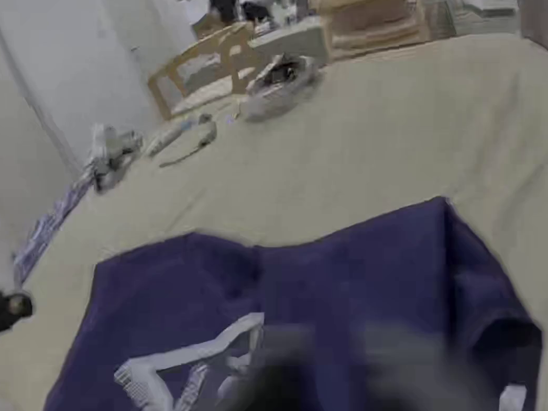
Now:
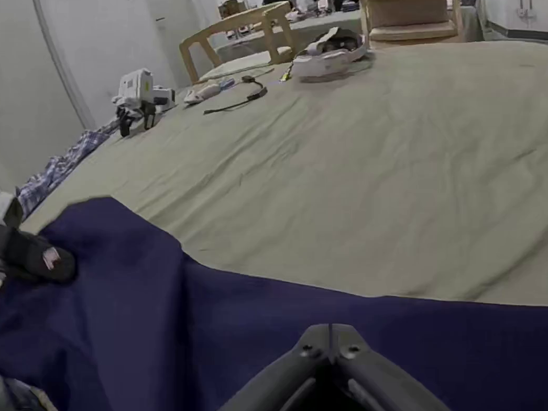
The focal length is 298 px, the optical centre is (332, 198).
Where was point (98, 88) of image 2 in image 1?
[82, 128]
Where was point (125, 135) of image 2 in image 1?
[98, 191]
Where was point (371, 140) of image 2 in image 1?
[285, 202]
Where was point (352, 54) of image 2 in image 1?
[293, 84]
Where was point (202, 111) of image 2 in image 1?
[158, 164]
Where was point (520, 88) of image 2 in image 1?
[461, 105]
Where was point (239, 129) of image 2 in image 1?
[184, 188]
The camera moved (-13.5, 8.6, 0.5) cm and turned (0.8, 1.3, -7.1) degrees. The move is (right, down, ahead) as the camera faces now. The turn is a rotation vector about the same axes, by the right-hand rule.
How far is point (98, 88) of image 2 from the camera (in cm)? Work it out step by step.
In image 1: (82, 128)
Lens distortion: too large to triangulate
Depth by eye ~ 182.4 cm
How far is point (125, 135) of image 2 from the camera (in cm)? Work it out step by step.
In image 1: (98, 191)
Lens distortion: too large to triangulate
Depth by eye ~ 81.2 cm
